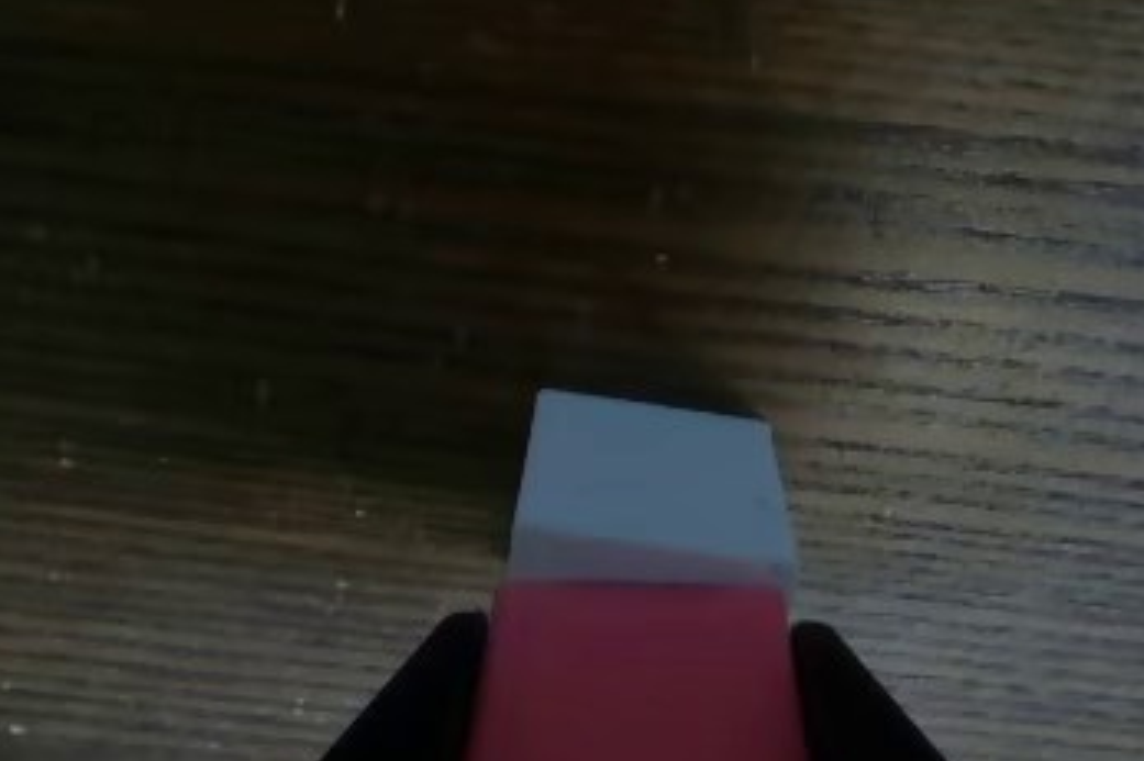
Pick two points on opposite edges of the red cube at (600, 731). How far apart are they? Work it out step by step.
Real size ≈ 2.3 cm
Edges: (473, 731), (799, 731)
Size in the image = 799 - 473 = 326 px
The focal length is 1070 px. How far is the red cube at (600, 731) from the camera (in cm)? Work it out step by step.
Distance = focal length × real size / size in the image = 1070 × 2.3 / 326 = 7.5 cm
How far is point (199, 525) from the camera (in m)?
0.123
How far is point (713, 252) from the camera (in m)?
0.112
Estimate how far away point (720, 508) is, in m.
0.097
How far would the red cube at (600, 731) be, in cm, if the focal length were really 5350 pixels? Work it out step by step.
Distance = focal length × real size / size in the image = 5350 × 2.3 / 326 = 37.7 cm
